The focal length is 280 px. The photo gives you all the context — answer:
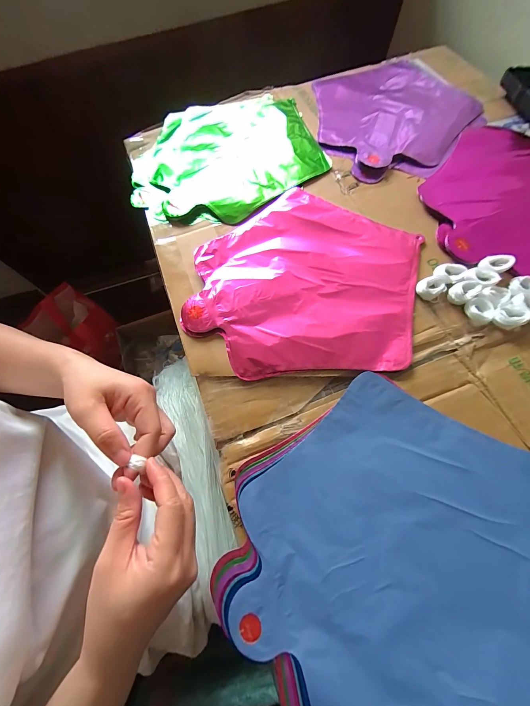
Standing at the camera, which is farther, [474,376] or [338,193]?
[338,193]

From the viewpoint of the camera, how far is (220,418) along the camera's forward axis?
0.879ft

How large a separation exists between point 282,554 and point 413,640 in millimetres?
98

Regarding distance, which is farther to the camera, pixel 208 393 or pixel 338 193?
pixel 338 193

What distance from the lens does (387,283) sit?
12.04 inches

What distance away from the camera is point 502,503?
244 mm

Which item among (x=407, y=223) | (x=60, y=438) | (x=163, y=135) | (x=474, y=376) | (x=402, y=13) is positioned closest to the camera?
(x=474, y=376)

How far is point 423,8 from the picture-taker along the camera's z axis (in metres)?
0.642

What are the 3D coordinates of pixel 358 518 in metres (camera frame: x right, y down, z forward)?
(0.071, 0.127, 0.241)

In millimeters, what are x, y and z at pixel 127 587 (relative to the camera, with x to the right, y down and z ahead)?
(-87, 144, 182)

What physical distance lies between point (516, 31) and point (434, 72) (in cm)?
48.7

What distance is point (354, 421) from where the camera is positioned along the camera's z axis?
264 mm

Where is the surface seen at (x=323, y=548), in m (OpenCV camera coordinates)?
(0.042, 0.147, 0.236)

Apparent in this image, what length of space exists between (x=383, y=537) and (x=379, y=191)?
0.371 metres

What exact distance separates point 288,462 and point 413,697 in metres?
0.154

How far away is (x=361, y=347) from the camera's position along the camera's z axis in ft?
0.926

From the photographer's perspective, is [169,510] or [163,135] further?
[163,135]

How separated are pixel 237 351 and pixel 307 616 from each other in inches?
8.09

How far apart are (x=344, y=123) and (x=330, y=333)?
1.114ft

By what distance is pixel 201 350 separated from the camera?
28.3 cm

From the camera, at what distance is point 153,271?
3.946ft

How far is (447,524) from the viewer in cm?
24.0

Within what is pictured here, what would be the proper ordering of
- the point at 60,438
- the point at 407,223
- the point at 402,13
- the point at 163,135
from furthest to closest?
the point at 402,13, the point at 163,135, the point at 407,223, the point at 60,438
